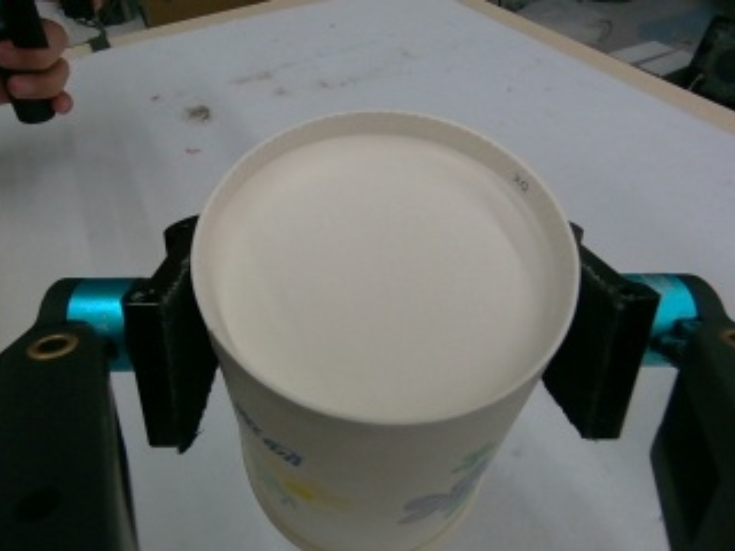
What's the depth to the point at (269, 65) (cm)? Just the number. 46.4
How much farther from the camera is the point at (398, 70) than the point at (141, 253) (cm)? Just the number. 16.8
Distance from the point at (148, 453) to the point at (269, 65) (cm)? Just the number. 37.6
